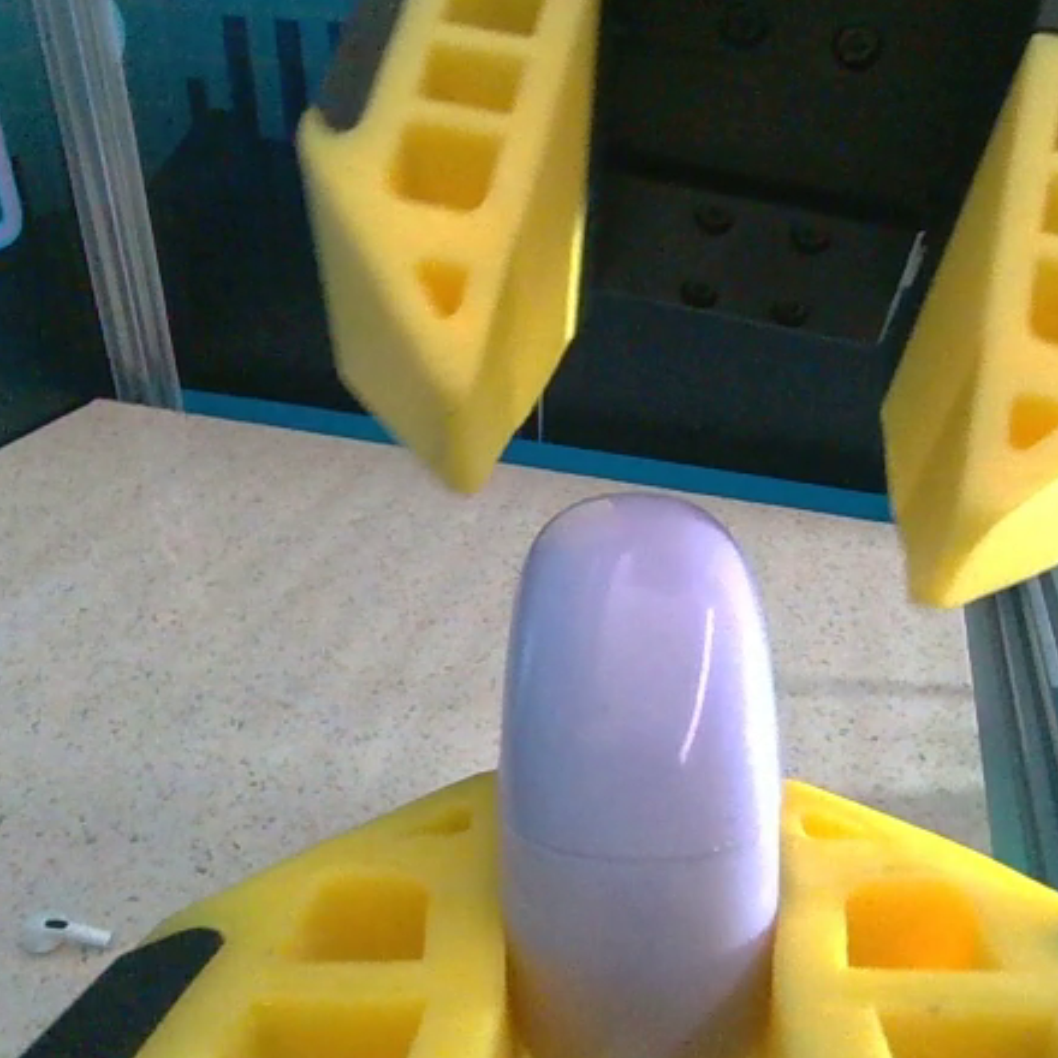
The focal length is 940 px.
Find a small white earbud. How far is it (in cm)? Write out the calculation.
Pixel: (42, 931)
Endpoints: (19, 935), (101, 928)
Span in the image = sqrt((101 - 19)**2 + (935 - 928)**2) = 82 px
Actual span ~ 2.9 cm
Distance from the camera = focal length * actual span / span in the image = 940 * 2.9 / 82 = 33.2 cm
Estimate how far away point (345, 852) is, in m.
0.071
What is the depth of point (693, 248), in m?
0.155
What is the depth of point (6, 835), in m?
0.390
